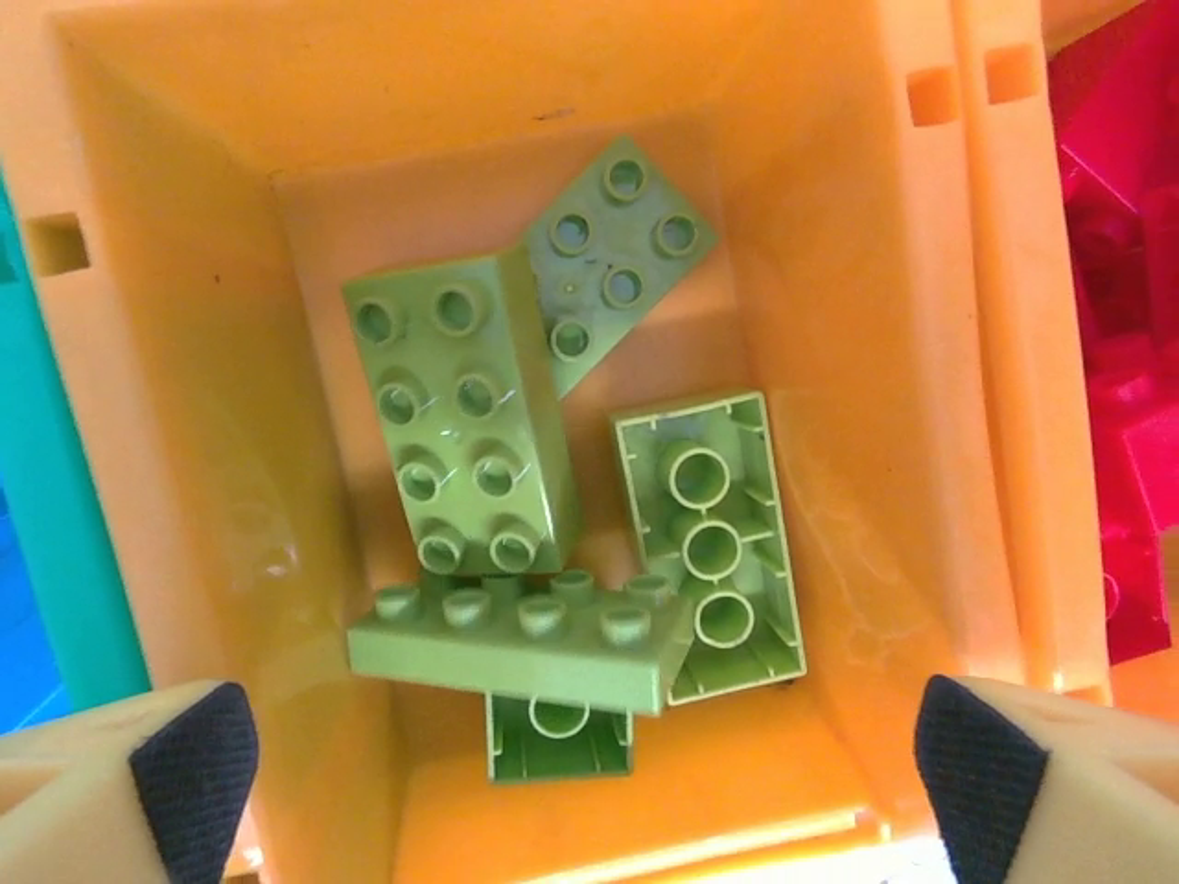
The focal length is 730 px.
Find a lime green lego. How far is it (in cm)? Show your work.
Pixel: (619, 238)
Endpoints: (542, 215), (642, 315)
Size in pixels = √((642 − 542)² + (315 − 215)²) = 141 px
True size ≈ 2.9 cm
Depth = focal length × true size / size in pixels = 730 × 2.9 / 141 = 15.0 cm
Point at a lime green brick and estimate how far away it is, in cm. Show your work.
Pixel: (448, 332)
Endpoints: (435, 265), (495, 572)
Size in pixels = √((495 − 435)² + (572 − 265)²) = 313 px
True size ≈ 6.0 cm
Depth = focal length × true size / size in pixels = 730 × 6.0 / 313 = 14.0 cm
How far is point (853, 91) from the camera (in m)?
0.101
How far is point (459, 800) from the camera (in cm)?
15.8
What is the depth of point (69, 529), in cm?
10.5
